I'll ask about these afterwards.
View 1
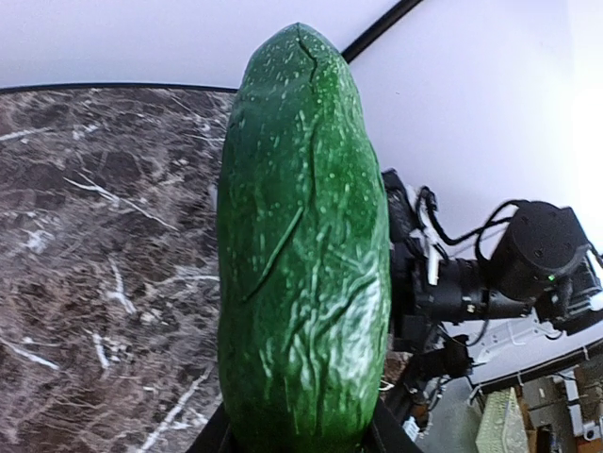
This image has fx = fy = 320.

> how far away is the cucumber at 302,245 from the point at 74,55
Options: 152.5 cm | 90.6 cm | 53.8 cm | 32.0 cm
53.8 cm
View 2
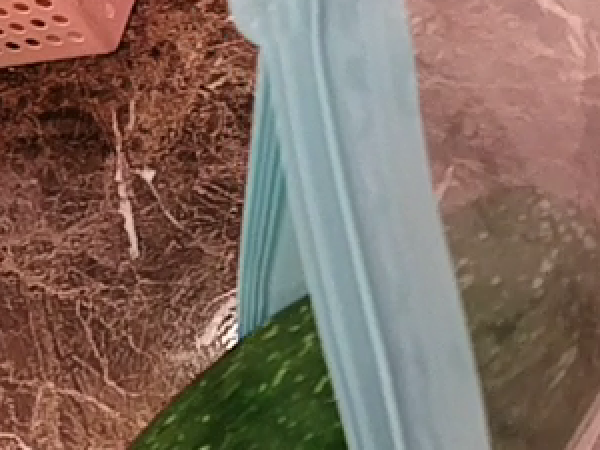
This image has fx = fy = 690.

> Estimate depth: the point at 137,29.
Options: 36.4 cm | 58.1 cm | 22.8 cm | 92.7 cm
36.4 cm
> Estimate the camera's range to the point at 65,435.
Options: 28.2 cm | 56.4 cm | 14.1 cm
28.2 cm
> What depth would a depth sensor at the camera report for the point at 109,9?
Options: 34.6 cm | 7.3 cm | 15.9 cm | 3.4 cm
34.6 cm
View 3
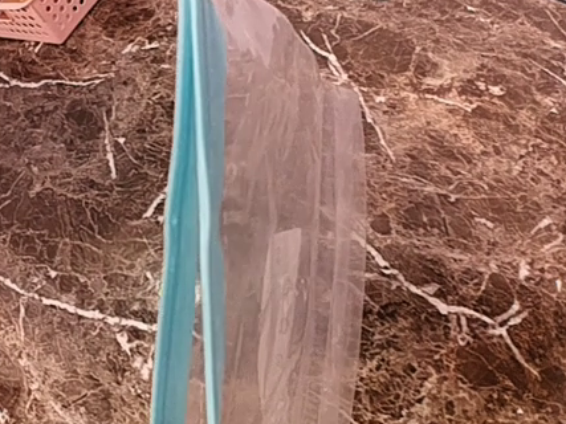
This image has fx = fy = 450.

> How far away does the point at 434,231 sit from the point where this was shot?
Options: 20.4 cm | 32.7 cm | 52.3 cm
32.7 cm
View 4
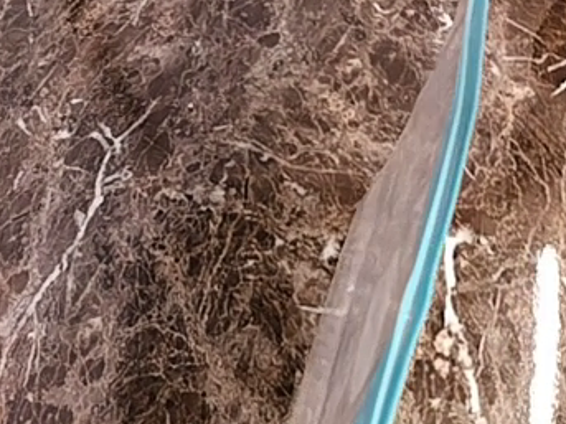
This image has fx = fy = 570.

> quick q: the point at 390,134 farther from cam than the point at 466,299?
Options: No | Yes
Yes
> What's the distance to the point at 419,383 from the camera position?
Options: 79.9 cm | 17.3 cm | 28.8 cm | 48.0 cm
28.8 cm
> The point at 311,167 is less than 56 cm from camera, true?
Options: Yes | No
Yes
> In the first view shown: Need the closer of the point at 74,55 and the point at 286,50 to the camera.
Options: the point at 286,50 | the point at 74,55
the point at 286,50
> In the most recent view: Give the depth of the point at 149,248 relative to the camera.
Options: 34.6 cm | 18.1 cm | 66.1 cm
34.6 cm
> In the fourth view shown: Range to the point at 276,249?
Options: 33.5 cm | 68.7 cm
33.5 cm
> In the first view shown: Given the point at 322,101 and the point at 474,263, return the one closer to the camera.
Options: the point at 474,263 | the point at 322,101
the point at 322,101
